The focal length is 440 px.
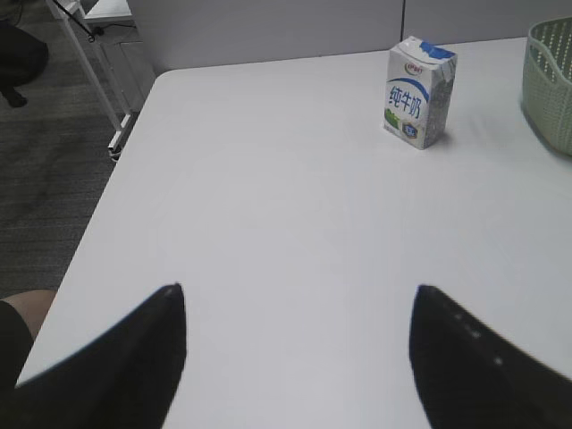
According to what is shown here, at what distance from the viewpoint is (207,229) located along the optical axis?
0.449 m

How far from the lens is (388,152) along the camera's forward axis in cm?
49.7

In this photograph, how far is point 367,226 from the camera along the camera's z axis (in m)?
0.428

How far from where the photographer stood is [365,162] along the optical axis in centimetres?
49.1

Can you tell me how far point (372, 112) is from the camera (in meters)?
0.550

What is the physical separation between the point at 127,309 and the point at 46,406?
352 mm

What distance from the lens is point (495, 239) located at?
0.400 m

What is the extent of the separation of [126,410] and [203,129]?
50.8 cm

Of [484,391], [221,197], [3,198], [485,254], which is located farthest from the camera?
[3,198]

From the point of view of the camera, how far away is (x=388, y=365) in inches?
13.16

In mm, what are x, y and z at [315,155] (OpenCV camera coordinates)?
(34, -51, 507)

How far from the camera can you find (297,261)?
0.410m

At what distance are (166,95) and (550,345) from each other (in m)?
0.543

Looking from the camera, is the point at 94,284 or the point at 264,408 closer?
the point at 264,408

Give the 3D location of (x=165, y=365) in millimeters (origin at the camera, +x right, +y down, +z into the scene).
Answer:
(-28, 39, 104)

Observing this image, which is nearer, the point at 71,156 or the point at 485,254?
the point at 485,254

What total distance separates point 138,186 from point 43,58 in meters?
1.734

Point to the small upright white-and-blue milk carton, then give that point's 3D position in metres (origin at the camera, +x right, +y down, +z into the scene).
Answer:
(419, 92), at (0.134, -0.108, 0.444)
